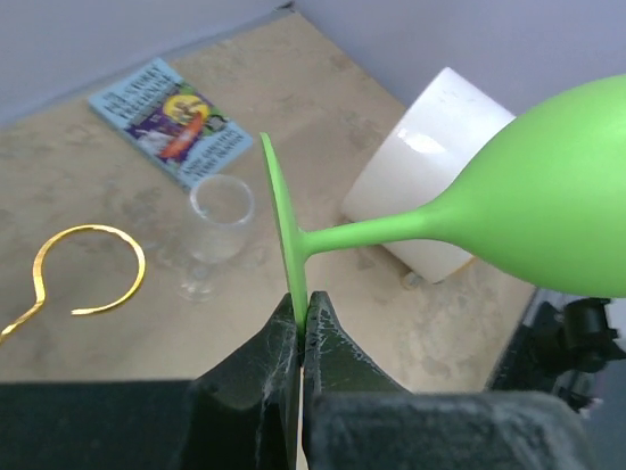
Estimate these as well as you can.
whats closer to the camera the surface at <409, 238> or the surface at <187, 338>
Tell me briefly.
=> The surface at <409, 238>, by the look of it.
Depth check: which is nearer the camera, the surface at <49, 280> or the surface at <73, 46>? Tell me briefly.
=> The surface at <49, 280> is nearer.
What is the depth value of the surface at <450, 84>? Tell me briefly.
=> Roughly 51.9 centimeters from the viewpoint.
